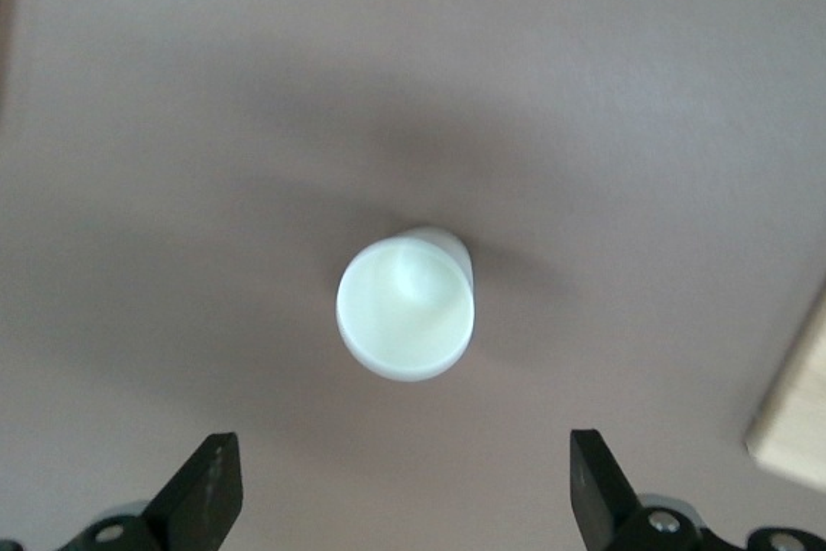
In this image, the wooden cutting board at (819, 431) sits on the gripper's right.
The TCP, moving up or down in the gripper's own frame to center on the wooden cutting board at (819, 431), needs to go 8.2 centimeters down.
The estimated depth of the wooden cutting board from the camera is 34.2 centimeters.
